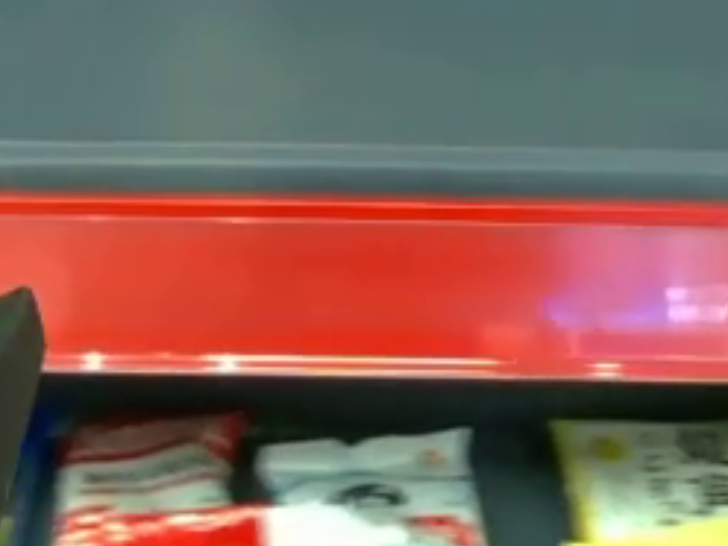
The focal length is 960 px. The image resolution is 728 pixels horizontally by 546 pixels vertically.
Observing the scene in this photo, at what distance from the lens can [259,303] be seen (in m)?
0.21

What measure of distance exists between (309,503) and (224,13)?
0.39 meters

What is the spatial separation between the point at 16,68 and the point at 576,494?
0.47m

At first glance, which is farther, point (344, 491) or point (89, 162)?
point (344, 491)

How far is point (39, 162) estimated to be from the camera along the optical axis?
0.687 ft

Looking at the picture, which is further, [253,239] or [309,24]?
[309,24]

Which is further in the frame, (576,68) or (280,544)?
(280,544)

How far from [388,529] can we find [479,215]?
0.36 meters

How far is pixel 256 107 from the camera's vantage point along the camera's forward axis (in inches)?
9.05

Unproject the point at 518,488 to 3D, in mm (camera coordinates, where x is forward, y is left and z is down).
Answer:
(632, -101, 144)

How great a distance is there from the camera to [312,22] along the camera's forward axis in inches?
10.53

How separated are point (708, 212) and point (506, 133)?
1.84 inches

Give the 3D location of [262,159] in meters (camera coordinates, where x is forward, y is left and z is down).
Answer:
(0.210, 0.022, -0.024)

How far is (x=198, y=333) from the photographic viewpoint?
209 mm

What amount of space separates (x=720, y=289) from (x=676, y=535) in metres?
0.43

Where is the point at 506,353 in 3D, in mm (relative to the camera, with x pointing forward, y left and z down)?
(210, -30, 18)

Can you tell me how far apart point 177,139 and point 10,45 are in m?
0.07

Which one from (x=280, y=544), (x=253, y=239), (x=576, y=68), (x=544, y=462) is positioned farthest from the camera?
(x=544, y=462)

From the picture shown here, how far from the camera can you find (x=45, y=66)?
247 mm

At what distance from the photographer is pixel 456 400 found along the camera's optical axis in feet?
2.14

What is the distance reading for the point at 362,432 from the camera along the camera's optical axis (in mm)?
654

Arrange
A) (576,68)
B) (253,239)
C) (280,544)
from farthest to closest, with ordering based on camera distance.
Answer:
1. (280,544)
2. (576,68)
3. (253,239)

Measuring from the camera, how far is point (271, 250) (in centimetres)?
20.5
